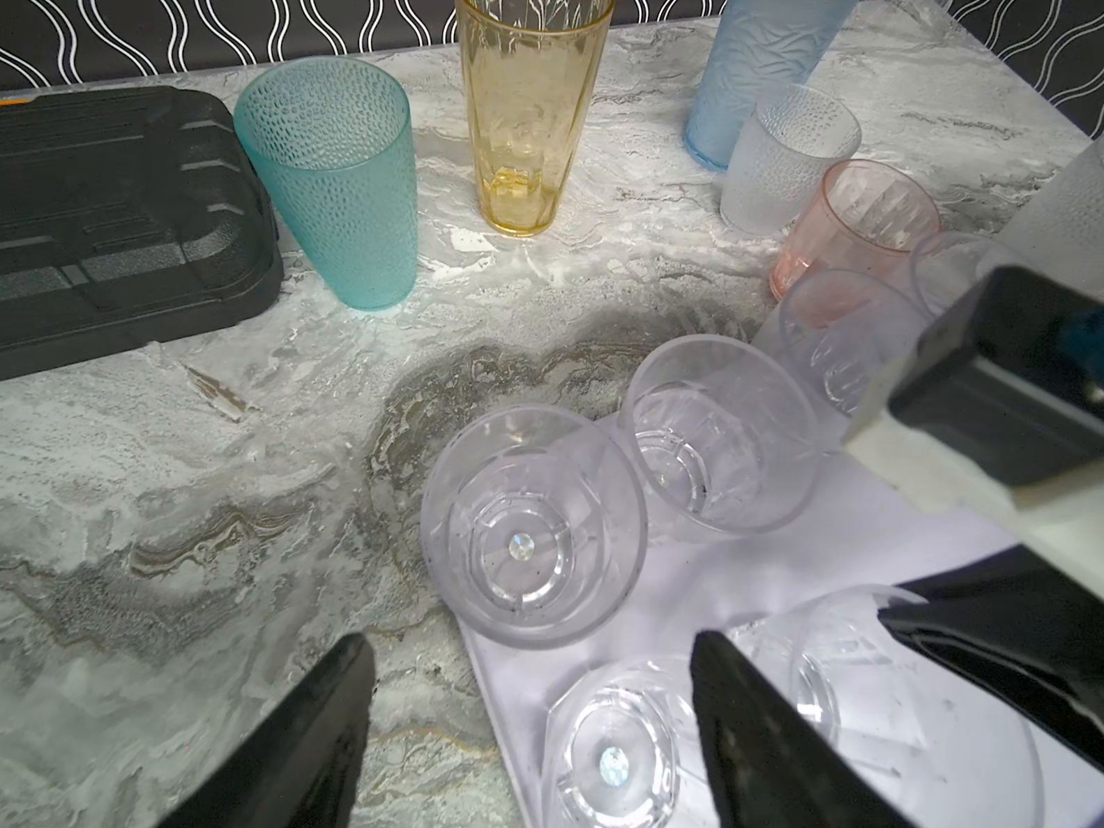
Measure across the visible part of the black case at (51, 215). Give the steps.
True span ≈ 14.3 cm
Endpoints: (26, 103), (85, 359)
Span in pixels = sqrt((85 - 26)^2 + (359 - 103)^2) = 263 px
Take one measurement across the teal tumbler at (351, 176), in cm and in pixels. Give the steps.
True span ≈ 7.1 cm
Endpoints: (281, 213), (412, 144)
Span in pixels = sqrt((412 - 281)^2 + (213 - 144)^2) = 148 px
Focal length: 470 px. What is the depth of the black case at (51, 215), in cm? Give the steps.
Distance = focal length * true span / span in pixels = 470 * 14.3 / 263 = 25.6 cm
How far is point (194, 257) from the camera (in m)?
0.243
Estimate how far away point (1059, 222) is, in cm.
32.0
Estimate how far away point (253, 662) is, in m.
0.222
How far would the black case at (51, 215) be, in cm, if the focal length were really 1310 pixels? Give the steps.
Distance = focal length * true span / span in pixels = 1310 * 14.3 / 263 = 71.2 cm
